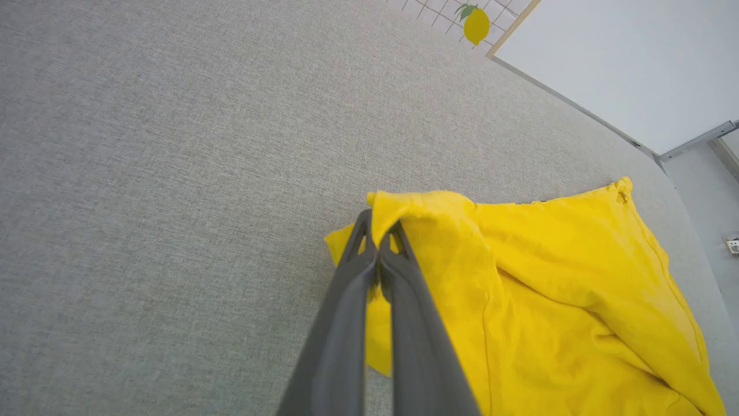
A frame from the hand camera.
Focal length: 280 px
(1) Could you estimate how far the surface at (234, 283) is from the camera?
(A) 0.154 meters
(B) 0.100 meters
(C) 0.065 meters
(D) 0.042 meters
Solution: A
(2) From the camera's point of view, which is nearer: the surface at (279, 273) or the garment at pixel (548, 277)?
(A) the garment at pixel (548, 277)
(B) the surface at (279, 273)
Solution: B
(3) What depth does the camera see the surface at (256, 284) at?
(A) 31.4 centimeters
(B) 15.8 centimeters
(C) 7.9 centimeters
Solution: B
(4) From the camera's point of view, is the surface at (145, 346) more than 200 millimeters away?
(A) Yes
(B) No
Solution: B
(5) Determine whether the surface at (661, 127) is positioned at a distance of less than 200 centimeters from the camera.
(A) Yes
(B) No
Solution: A
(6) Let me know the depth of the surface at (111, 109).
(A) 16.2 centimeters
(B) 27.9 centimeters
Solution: A
